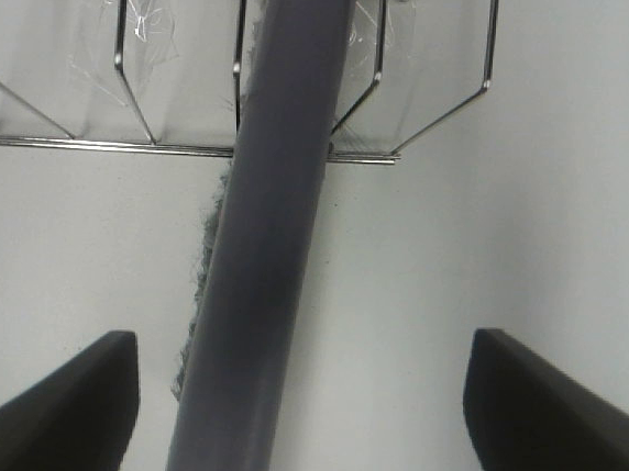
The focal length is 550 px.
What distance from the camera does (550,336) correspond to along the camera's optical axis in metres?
0.284

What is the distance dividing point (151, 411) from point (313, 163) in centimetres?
8.5

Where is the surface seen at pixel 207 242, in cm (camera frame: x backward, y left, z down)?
(-26.3, 5.1, 0.3)

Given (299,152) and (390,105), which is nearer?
(299,152)

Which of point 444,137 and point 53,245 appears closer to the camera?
point 53,245

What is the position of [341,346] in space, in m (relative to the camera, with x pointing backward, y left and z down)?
(-0.271, -0.013, 0.054)

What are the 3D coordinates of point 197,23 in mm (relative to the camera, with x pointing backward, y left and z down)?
(-259, 55, -100)

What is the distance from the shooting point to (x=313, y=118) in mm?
165

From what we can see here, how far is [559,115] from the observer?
0.282m

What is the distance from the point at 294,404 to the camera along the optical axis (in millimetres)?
269

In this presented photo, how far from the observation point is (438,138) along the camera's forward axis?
0.275 m

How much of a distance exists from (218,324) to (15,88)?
0.172 m

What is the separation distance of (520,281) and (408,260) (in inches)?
2.31

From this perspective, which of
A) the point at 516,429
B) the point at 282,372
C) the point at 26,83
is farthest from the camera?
the point at 26,83

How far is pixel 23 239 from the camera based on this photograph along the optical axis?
0.827 feet

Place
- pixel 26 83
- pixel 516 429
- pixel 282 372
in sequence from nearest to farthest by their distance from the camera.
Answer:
pixel 516 429 → pixel 282 372 → pixel 26 83

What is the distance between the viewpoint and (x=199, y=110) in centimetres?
26.0

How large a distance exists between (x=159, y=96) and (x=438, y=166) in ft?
0.457

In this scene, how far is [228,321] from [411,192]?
147 mm

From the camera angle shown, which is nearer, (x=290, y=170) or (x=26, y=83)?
(x=290, y=170)

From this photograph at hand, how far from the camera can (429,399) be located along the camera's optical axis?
27.7cm

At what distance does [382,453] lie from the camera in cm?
27.5

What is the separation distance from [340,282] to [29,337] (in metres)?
0.147
